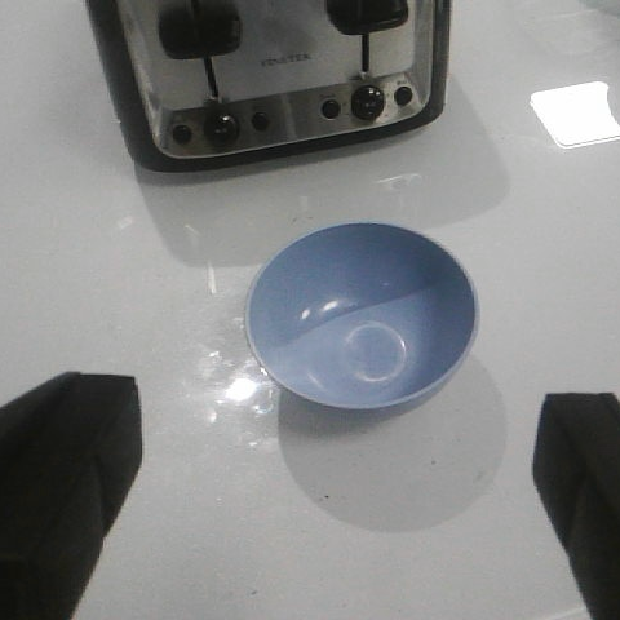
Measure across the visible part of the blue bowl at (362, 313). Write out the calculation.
Actual span ≈ 13.3 cm
Edges: (246, 316), (477, 316)
Span in pixels = 477 - 246 = 231 px
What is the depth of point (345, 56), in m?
0.476
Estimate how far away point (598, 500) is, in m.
0.085
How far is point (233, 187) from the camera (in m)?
0.519
